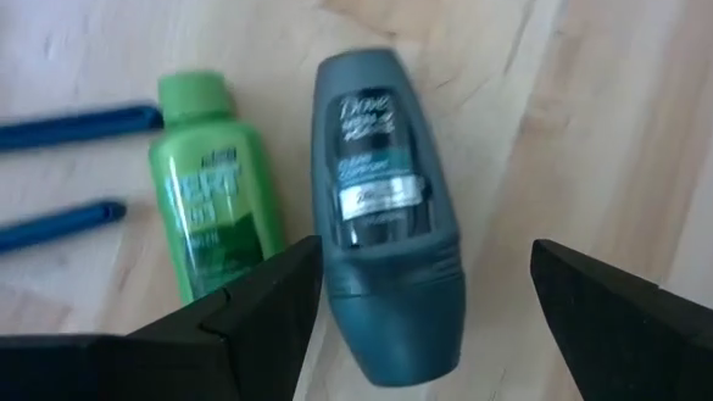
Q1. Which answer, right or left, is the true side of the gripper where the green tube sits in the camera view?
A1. Left.

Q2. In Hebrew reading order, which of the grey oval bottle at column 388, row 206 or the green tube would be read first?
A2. The grey oval bottle.

